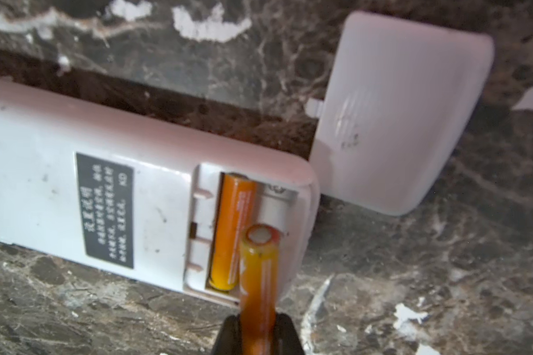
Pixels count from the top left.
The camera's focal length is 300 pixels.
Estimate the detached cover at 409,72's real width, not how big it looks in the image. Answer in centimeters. Just about 3.5 centimeters.
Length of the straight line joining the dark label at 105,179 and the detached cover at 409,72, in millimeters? ~85 millimeters
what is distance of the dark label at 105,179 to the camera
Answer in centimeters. 8.5 centimeters or so.
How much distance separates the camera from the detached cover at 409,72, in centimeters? I'd estimate 7.2 centimeters.
